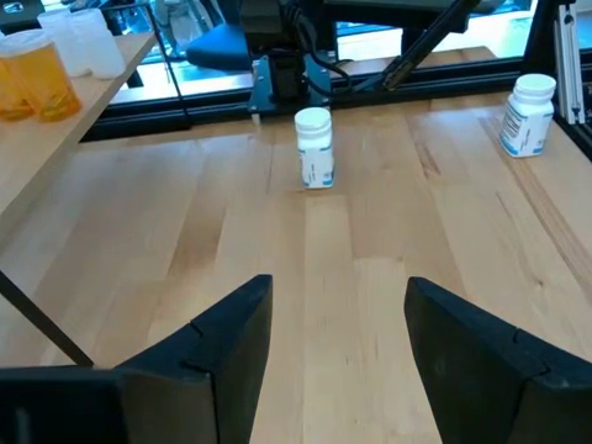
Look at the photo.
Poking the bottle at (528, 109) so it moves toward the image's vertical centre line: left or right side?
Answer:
right
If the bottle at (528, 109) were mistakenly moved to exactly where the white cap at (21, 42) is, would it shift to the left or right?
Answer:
left
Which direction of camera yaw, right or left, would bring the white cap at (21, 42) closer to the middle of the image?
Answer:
left
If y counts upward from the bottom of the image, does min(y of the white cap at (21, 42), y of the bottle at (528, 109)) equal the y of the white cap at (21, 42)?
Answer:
no
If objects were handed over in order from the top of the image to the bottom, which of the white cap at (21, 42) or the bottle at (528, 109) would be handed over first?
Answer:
the white cap
